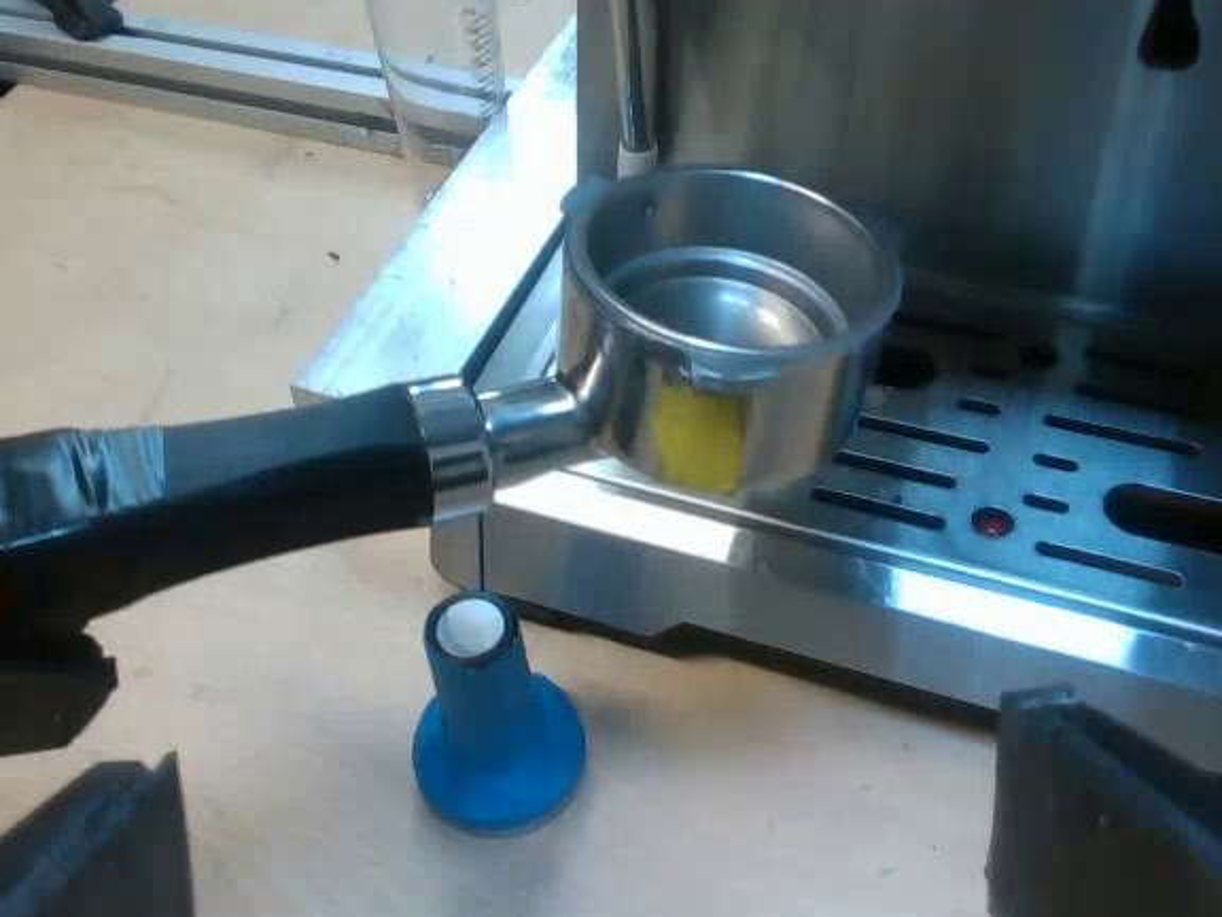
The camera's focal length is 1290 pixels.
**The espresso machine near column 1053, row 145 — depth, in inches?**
Depth: 14.5 inches.

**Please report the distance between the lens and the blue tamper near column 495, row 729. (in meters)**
0.346 meters from the camera.

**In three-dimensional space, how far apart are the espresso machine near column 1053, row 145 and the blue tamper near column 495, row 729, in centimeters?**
~22.7 centimeters

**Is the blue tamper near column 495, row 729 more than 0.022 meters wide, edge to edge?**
Yes

